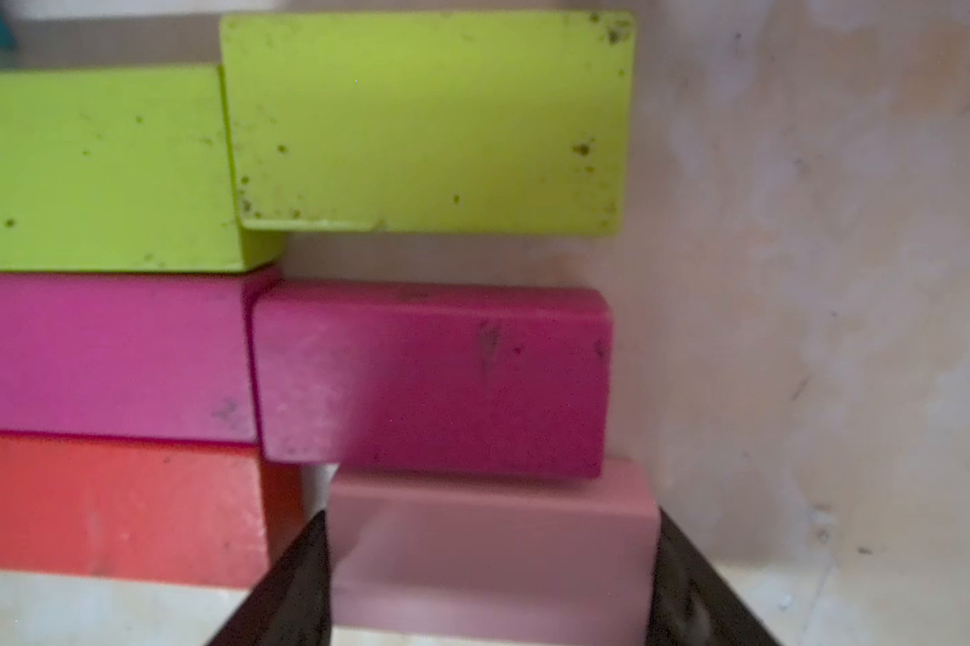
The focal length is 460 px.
Input: Suppose a gust pushed the lime green block located at [410, 122] leftward in the camera's view. Would that bring it nearer to the small red rectangular block located at [92, 507] side to side? Return JSON.
Output: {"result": "yes"}
Input: Treating the picture as a map oriented with south at the top, which is further south: the small red rectangular block located at [92, 507] or the lime green block located at [410, 122]? Return JSON.
Output: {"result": "the lime green block"}
Input: In a mirrored copy of this image, which would be further right, the lime green block located at [410, 122] or the small red rectangular block located at [92, 507]? Return JSON.
Output: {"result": "the small red rectangular block"}
